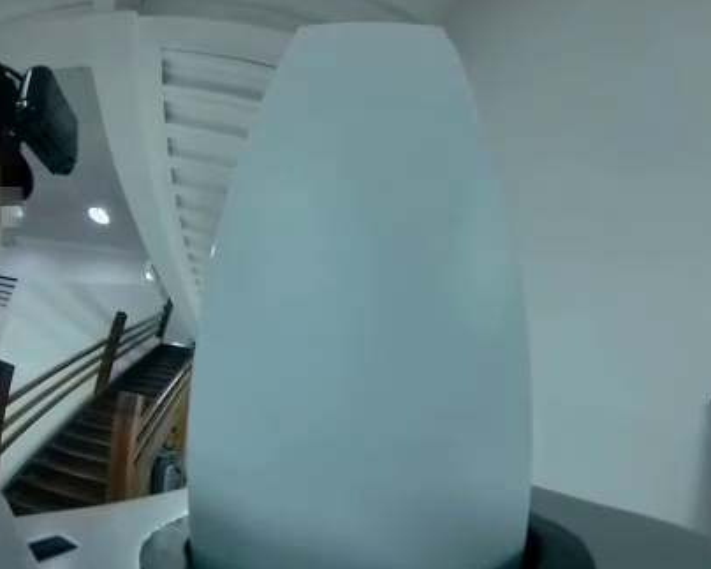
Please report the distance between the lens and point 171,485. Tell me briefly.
Point 171,485 sits 2.3 metres from the camera.
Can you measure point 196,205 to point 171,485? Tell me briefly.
As the crow flies, point 196,205 to point 171,485 is 3.1 metres.
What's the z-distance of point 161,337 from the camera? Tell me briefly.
The z-distance from the camera to point 161,337 is 5.0 metres.
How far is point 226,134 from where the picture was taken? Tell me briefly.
The distance from the camera to point 226,134 is 1.4 metres.
